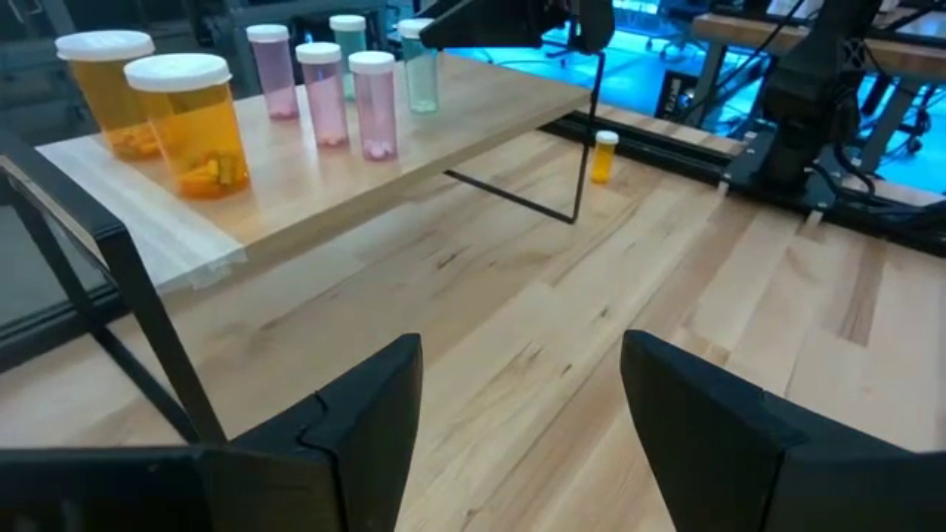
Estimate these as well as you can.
To widen the gap between the white cap @ (113, 45) and the pink bottle @ (370, 64), which way in the picture should the white cap @ (113, 45) be slid, left or right?
left
If the pink bottle @ (370, 64) and the white cap @ (113, 45) were swept leftward together in the camera's view, which of the white cap @ (113, 45) or the pink bottle @ (370, 64) would be at the back, liable to be bumped from behind?
the pink bottle
